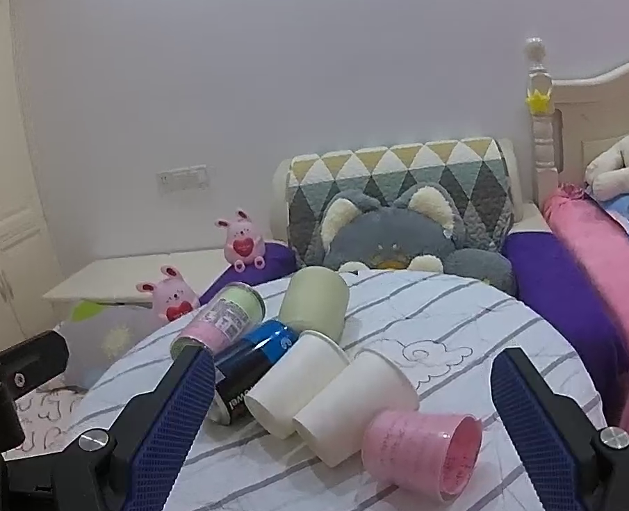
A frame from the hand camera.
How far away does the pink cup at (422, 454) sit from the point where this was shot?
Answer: 25.4 cm or so.
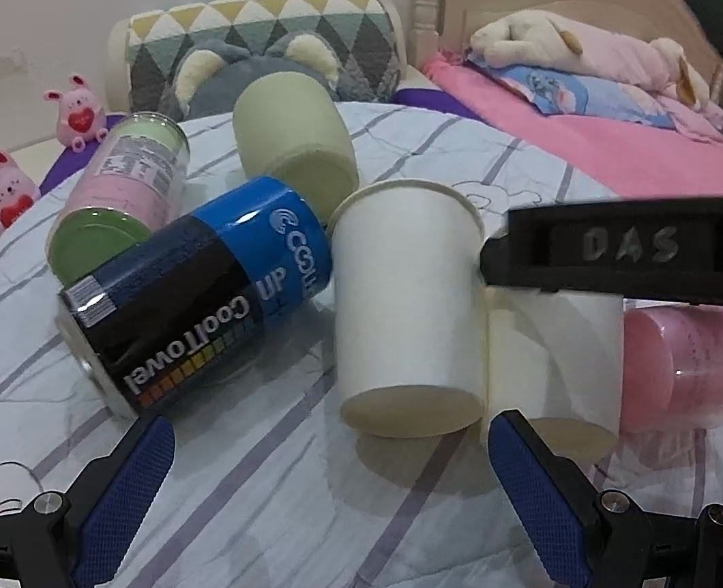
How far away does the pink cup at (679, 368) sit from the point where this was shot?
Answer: 13.9 cm or so.
